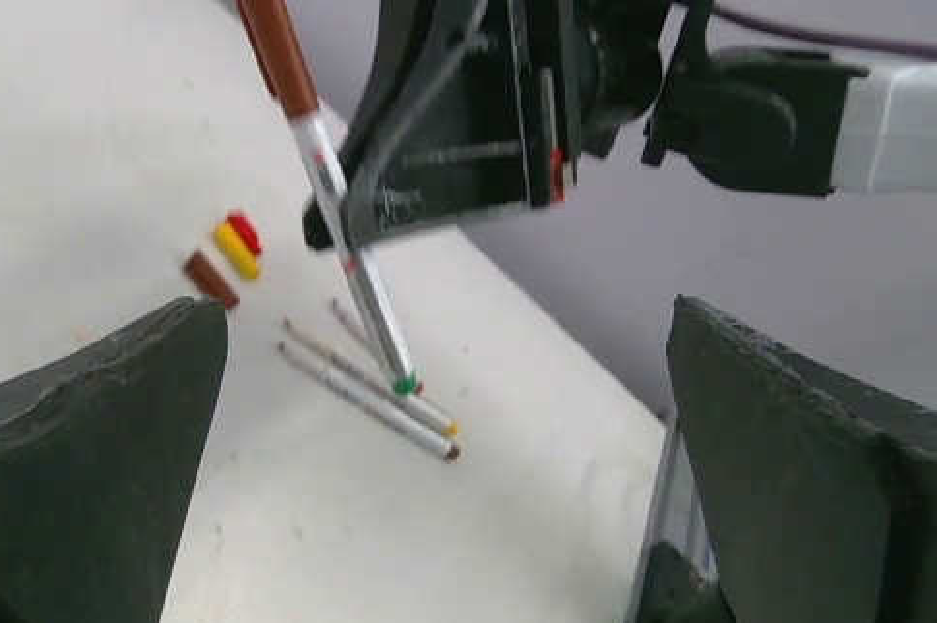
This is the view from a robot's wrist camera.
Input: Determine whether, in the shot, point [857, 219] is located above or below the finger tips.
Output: above
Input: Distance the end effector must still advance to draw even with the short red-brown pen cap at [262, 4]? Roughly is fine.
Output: about 10 cm
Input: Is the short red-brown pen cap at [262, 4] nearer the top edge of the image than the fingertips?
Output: yes
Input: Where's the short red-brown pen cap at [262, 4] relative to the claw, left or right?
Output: left
